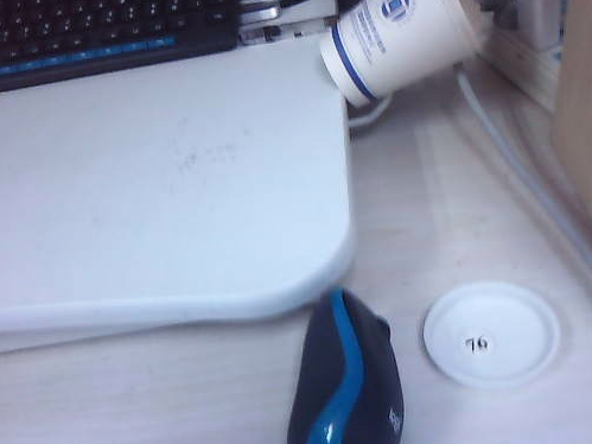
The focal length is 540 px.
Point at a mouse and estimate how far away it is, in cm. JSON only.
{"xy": [347, 416], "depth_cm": 20.8}
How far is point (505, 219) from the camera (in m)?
0.332
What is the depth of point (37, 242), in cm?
30.6
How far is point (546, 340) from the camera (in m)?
0.271
